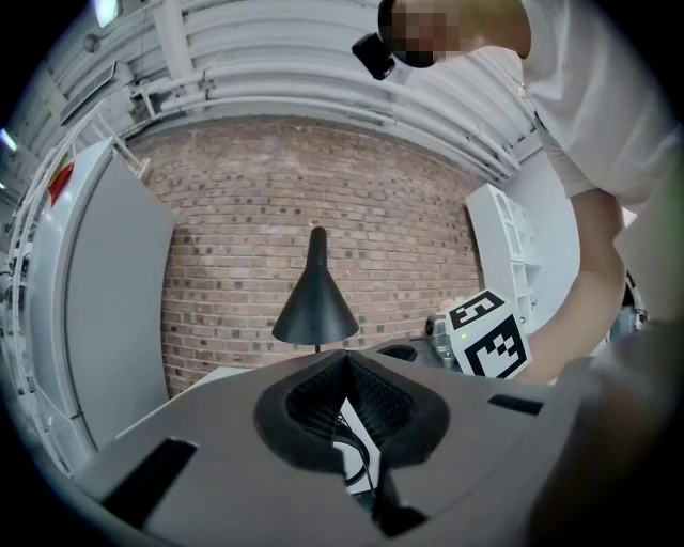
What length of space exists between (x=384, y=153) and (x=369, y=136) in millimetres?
230

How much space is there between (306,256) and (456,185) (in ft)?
5.355

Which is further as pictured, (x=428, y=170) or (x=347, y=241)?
(x=428, y=170)

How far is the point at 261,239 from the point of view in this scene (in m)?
0.767

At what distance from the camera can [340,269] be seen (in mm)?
843

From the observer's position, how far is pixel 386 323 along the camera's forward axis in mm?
848

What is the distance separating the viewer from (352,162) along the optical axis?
102.3 cm

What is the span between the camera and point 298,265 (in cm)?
79.2

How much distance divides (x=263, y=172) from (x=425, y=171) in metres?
1.318

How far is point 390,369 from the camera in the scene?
0.078m

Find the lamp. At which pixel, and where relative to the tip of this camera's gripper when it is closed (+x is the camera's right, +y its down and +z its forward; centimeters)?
(316, 306), offset (-5.0, 0.0, 12.5)

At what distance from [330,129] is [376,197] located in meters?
0.733

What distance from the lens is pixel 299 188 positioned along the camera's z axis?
0.877 metres

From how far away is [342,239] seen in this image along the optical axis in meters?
0.879

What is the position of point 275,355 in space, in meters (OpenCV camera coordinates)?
(-0.333, 0.404, 0.680)

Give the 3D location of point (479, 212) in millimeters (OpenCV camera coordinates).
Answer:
(1123, -492, 1081)

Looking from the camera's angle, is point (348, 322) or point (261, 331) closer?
point (348, 322)
